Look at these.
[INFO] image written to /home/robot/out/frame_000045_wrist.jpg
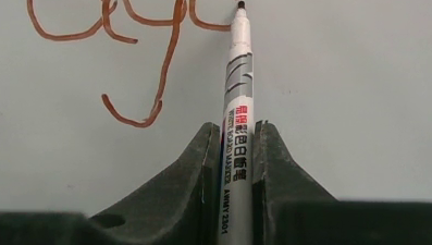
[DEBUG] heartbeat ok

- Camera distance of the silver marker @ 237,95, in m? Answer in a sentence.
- The camera is 0.156m from the silver marker @ 237,95.
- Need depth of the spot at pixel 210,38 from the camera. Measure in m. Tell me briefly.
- Depth: 0.211m.
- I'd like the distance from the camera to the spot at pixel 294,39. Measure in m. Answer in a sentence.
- That's 0.211m.
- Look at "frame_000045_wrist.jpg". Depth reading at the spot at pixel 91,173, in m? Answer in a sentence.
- It's roughly 0.256m from the lens.
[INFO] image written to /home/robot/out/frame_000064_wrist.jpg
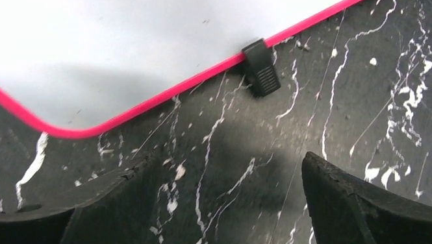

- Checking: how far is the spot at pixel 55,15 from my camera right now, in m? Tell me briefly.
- 0.115m from the camera.
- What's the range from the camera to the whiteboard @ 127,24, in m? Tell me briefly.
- Roughly 0.126m from the viewpoint.
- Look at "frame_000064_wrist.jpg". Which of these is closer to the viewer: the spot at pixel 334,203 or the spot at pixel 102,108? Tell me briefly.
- Should be the spot at pixel 334,203.
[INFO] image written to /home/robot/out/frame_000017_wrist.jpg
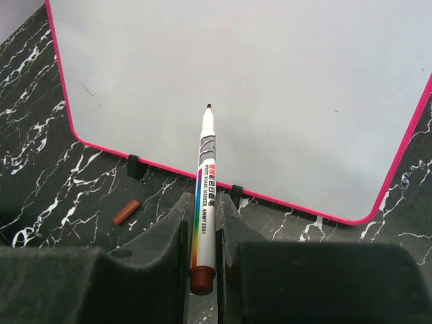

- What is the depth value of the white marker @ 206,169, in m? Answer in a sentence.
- The camera is 0.155m from the white marker @ 206,169.
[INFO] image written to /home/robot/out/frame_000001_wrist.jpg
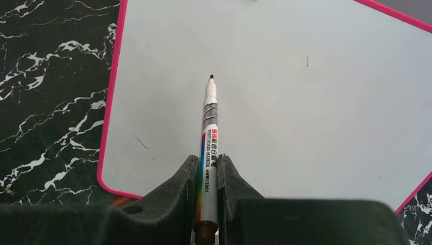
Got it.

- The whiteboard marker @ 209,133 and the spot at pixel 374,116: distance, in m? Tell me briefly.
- Estimated: 0.230m.
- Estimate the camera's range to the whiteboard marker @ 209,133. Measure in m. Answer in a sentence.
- The whiteboard marker @ 209,133 sits about 0.154m away.
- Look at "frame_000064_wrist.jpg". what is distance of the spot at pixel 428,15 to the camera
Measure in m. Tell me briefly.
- Approximately 0.178m.
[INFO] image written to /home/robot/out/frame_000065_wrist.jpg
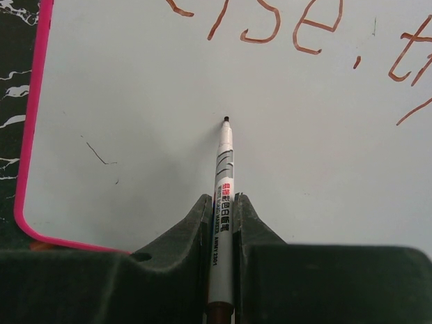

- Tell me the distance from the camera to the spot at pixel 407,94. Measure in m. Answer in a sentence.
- The depth is 0.206m.
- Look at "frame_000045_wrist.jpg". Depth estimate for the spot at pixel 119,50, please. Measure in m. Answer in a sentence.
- It's roughly 0.214m from the lens.
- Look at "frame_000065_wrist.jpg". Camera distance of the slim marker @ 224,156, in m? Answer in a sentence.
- It's about 0.171m away.
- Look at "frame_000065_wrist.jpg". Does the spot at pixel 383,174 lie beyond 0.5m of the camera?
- no
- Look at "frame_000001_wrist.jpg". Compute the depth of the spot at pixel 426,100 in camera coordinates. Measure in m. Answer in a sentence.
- The spot at pixel 426,100 sits about 0.287m away.
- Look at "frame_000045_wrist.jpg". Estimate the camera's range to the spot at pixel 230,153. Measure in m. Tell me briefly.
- 0.134m from the camera.
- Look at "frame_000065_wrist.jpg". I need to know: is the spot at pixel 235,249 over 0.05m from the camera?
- yes
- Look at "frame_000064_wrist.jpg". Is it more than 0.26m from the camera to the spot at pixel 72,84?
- no
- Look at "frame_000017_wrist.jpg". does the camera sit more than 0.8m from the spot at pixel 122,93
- no
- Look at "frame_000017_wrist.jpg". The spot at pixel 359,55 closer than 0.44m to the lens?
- yes
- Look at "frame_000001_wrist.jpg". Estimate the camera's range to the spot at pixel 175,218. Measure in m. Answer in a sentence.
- That's 0.069m.
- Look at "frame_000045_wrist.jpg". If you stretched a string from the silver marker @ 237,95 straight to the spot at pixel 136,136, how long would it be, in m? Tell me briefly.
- Around 0.099m.
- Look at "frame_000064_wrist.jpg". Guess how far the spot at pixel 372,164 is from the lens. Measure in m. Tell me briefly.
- Somewhere near 0.175m.
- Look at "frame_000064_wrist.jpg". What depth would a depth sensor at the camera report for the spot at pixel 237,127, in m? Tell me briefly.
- Roughly 0.182m.
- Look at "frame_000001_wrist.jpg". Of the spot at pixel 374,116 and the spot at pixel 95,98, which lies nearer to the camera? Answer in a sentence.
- Pretty sure it's the spot at pixel 374,116.
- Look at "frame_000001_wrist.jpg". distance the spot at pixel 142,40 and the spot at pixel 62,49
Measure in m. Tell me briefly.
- ~0.228m
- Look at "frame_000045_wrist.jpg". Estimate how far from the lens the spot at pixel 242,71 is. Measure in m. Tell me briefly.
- Depth: 0.165m.
